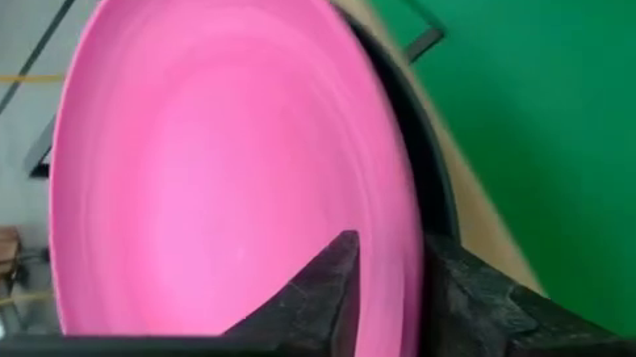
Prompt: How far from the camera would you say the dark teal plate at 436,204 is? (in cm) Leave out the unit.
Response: 10

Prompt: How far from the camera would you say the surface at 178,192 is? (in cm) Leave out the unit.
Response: 20

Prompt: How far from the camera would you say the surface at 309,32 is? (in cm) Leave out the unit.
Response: 13

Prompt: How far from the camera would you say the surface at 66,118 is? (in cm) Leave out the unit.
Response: 21

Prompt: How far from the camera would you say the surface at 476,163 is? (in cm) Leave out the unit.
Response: 26

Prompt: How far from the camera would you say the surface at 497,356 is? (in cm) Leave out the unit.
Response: 6

